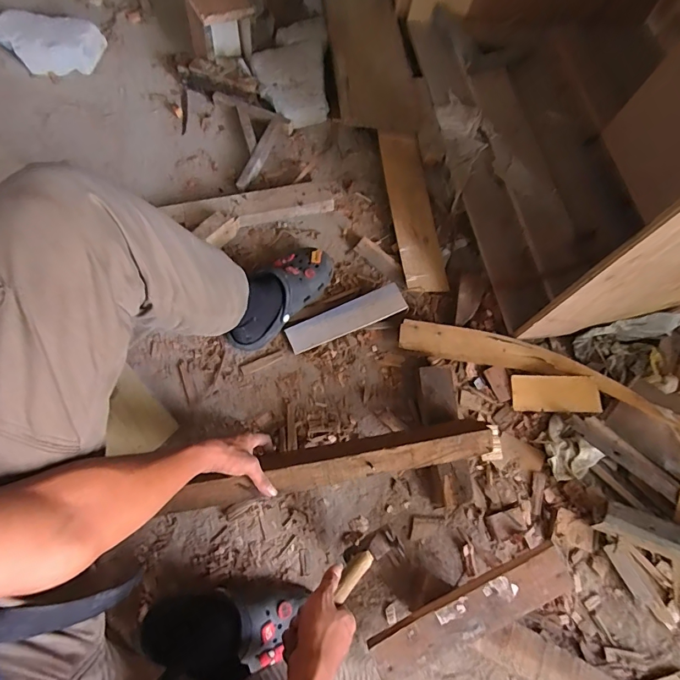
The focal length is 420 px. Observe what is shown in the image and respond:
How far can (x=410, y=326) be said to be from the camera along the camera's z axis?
0.81 metres

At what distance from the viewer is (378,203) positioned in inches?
37.88

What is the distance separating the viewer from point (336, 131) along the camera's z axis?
1.00 metres

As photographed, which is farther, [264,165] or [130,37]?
[130,37]

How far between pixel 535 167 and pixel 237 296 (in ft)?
2.53

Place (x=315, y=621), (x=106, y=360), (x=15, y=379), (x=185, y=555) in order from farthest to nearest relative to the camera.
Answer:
(x=185, y=555)
(x=315, y=621)
(x=106, y=360)
(x=15, y=379)

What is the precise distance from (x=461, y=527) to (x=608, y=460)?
0.30 m

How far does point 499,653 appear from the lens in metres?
0.62

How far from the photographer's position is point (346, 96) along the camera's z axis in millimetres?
996

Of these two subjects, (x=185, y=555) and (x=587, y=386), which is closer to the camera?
(x=185, y=555)

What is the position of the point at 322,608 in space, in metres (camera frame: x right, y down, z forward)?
(-0.020, 0.304, 0.478)

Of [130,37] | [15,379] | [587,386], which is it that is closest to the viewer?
[15,379]

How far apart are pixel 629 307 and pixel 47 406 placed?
0.89 m

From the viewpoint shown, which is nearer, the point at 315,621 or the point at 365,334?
the point at 315,621

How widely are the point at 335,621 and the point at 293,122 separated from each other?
3.195 ft

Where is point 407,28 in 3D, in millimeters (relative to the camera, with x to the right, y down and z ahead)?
(178, -823, 1117)

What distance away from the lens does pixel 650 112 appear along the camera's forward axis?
2.690 feet

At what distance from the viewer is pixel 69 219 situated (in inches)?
13.20

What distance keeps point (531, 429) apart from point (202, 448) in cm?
59.9

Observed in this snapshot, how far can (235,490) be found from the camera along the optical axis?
2.065 feet

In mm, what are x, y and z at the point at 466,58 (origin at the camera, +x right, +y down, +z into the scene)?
(316, -705, 1058)

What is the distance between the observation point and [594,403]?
0.78 m

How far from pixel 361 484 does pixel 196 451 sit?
329mm
